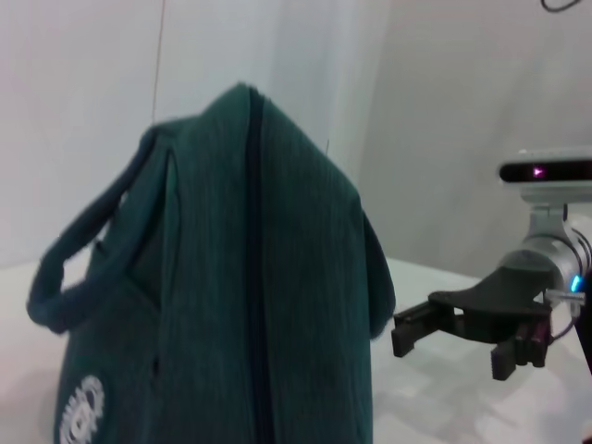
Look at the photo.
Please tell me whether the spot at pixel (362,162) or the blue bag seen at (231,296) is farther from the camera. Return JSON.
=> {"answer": "spot at pixel (362,162)"}
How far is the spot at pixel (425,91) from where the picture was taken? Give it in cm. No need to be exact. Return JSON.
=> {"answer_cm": 150}
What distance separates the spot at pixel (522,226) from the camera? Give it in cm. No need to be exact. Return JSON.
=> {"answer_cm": 148}
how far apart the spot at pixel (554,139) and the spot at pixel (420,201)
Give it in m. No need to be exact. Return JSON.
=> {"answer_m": 0.36}
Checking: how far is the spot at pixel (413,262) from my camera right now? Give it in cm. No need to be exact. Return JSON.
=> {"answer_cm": 155}
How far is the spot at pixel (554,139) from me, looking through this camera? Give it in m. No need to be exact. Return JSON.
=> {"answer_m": 1.45}
